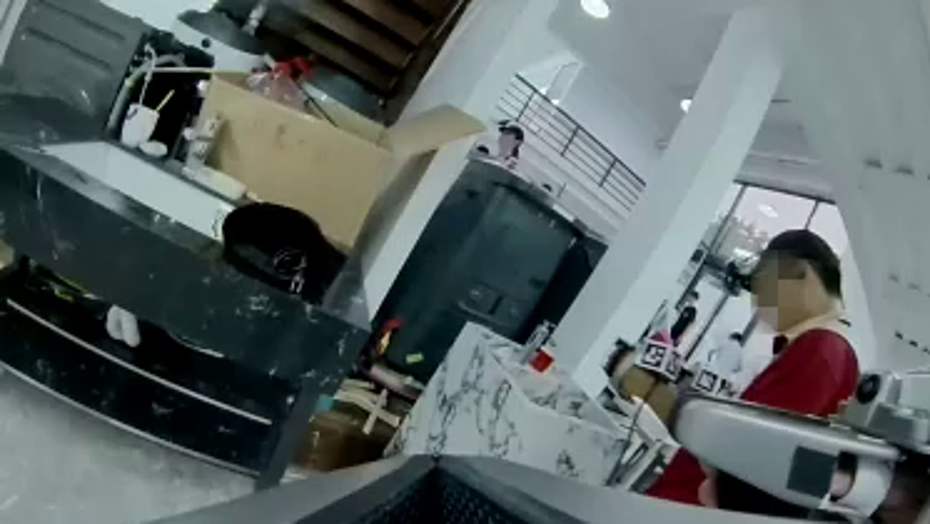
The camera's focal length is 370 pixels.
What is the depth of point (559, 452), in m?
0.871
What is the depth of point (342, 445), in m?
1.256
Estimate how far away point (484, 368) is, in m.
1.049
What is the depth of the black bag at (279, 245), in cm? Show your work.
Actual span ≈ 20.5 cm
Edge pixels: (225, 218), (334, 273)
Span in pixels = √((334 − 225)² + (273 − 218)²) = 122 px
Distance = focal length × actual span ÷ span in pixels = 370 × 20.5 ÷ 122 = 62.2 cm
